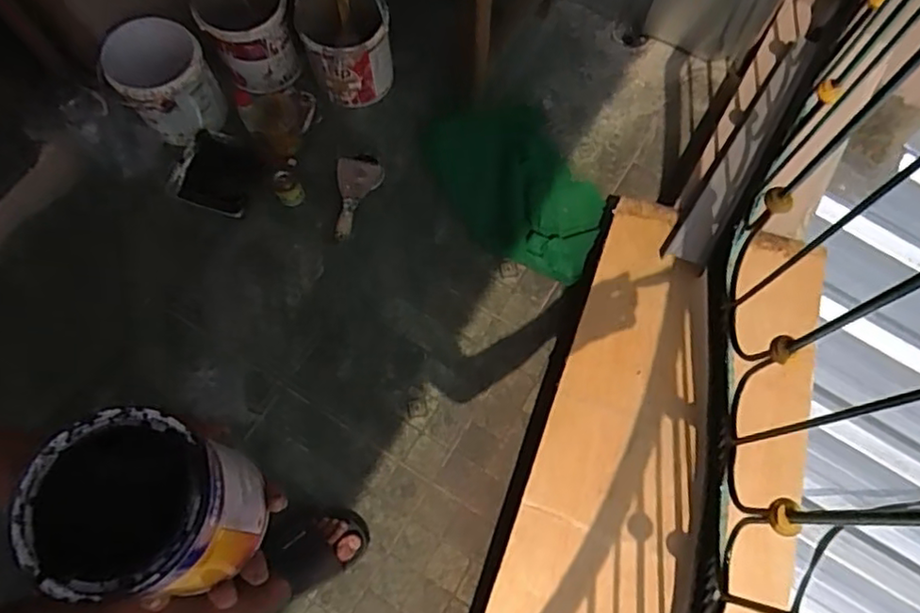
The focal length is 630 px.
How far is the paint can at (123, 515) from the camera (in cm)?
39.1
